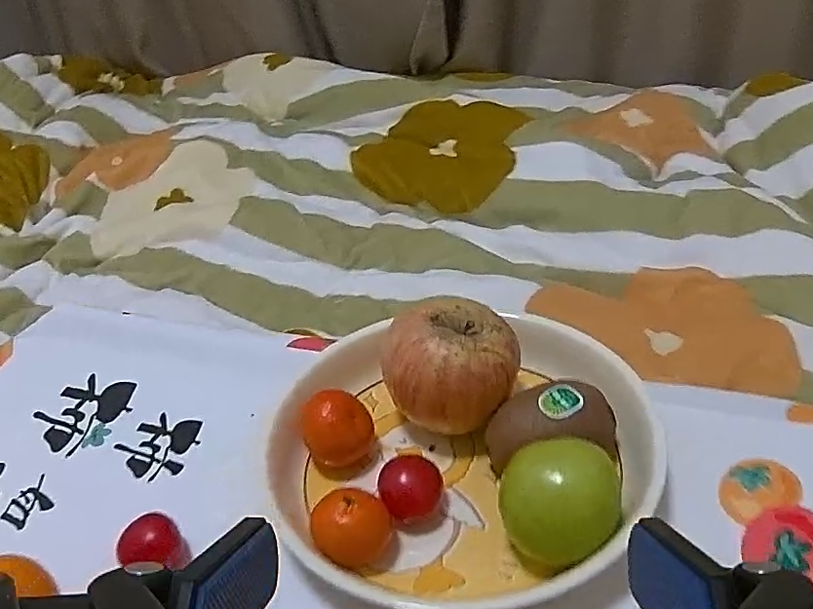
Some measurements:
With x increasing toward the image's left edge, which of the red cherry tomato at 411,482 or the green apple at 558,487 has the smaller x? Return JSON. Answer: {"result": "the green apple"}
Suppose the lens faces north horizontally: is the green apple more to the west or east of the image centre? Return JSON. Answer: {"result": "east"}
